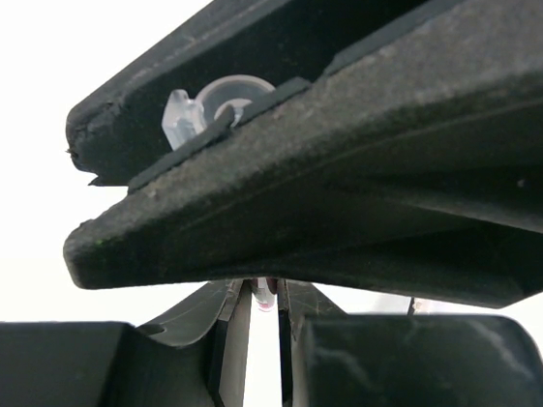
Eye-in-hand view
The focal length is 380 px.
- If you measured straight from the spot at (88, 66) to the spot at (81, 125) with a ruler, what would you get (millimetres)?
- approximately 258 millimetres
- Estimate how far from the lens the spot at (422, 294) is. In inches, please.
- approximately 2.6 inches
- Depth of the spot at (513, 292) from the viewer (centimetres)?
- approximately 7.0 centimetres
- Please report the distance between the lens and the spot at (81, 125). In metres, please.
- approximately 0.070 metres
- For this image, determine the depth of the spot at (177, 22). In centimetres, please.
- approximately 32.2 centimetres
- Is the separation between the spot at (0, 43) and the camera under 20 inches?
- yep
